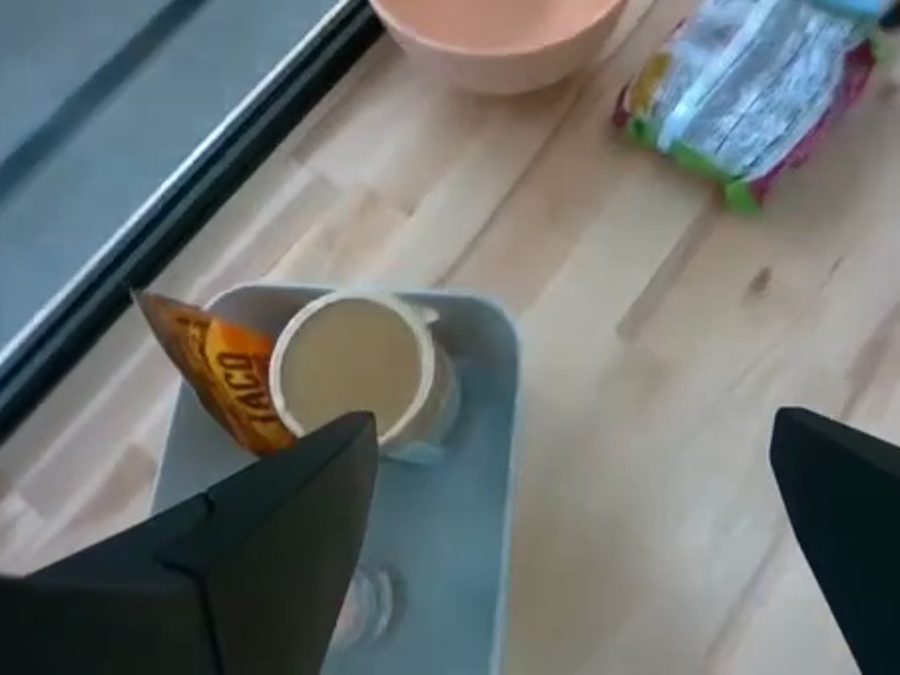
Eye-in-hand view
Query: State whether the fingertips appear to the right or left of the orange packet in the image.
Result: right
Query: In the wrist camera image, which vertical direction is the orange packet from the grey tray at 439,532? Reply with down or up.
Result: up
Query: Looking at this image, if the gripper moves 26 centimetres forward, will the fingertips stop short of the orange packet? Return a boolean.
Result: false
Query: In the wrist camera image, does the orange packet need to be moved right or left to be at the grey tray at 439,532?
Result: right
